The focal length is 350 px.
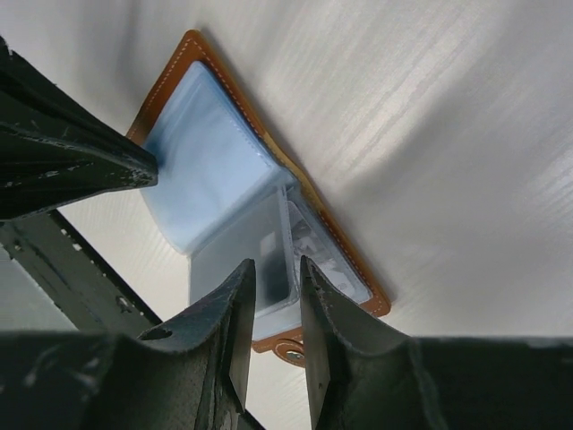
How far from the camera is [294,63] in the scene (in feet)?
0.47

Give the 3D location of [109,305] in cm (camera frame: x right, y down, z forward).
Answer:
(-15.9, 7.8, 31.4)

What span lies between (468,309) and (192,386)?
5.25 inches

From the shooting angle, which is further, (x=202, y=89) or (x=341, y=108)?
(x=202, y=89)

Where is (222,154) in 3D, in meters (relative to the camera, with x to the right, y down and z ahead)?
(-0.030, -0.030, 0.167)

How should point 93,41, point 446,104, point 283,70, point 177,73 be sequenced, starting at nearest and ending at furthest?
point 446,104 → point 283,70 → point 177,73 → point 93,41

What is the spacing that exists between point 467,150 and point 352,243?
6.3 centimetres

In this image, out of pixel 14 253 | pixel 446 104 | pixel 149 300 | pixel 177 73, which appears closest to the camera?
pixel 446 104

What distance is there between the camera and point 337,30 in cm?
13.0

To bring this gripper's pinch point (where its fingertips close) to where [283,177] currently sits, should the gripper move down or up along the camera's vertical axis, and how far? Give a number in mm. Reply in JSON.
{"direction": "up", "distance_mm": 38}

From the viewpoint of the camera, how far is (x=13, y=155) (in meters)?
0.15

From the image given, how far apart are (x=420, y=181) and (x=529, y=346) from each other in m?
0.11

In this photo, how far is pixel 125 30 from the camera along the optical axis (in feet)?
0.60

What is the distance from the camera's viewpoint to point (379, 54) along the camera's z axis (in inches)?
4.97

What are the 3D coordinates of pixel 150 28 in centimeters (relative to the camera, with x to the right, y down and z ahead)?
(-6.8, -9.5, 17.3)

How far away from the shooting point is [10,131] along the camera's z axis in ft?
0.44

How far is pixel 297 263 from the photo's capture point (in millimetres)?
171

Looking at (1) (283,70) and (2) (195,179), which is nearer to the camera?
(1) (283,70)

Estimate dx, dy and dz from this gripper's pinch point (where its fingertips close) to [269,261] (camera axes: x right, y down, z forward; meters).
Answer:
(-0.003, -0.002, 0.002)

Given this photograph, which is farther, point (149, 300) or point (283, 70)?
point (149, 300)

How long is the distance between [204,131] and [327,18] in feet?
0.24

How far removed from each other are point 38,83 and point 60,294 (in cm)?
27.4

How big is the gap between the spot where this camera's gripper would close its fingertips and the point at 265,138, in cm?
5.8

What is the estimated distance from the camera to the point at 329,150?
0.495 feet

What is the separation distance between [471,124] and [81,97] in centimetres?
22.4

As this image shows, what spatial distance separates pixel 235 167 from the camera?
0.17 m

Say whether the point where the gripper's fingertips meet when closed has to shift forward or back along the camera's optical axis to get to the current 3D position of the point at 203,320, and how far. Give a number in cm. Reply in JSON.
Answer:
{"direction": "back", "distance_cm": 6.6}
